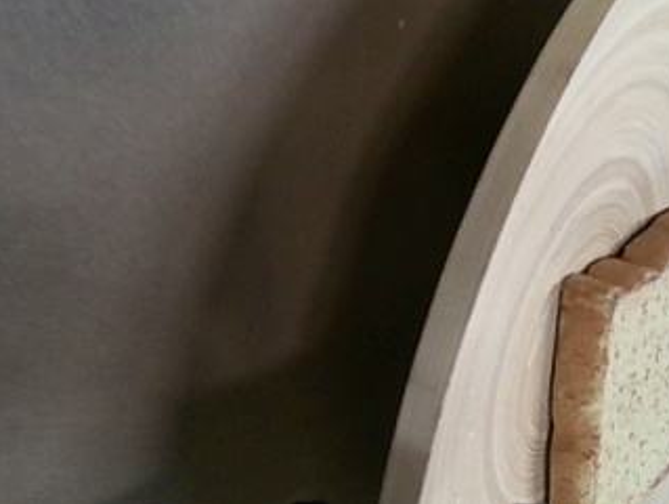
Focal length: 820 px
**Question:** Tell me: the point at (554, 108) or the point at (84, 45), which is nearer the camera?
**Answer:** the point at (84, 45)

**Question:** Give me the direct distance from the point at (91, 61) to the point at (189, 374). Use m.
**Answer:** about 0.061m

**Question:** Is the separation between the point at (189, 374) and the camera under 0.37m? Yes or no?
**Answer:** yes

**Question:** please estimate depth for the point at (91, 61)
Use m.
**Answer:** about 0.127m

**Question:** What's the distance from my viewpoint to the point at (615, 303) in m?
**Answer:** about 0.247m

